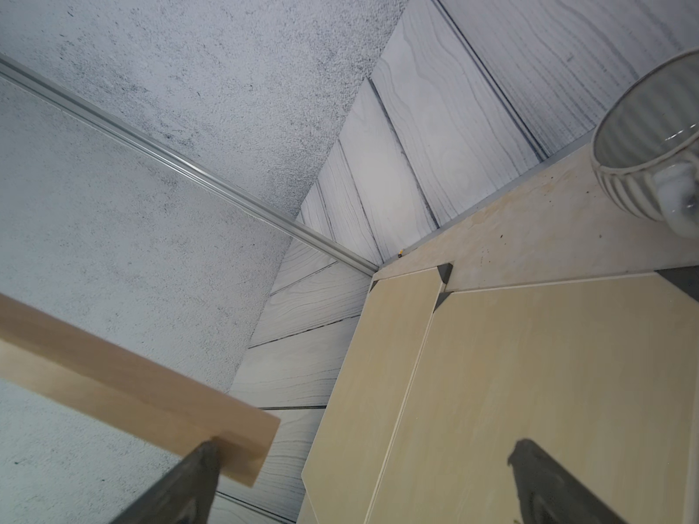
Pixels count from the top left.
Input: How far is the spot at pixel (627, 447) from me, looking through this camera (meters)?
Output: roughly 0.178 meters
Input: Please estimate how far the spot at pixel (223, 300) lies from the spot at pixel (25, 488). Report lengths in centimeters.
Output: roughly 40.8 centimeters
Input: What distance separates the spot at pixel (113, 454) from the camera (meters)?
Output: roughly 0.551 meters
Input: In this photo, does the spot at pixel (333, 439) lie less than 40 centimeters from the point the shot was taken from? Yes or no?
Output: no
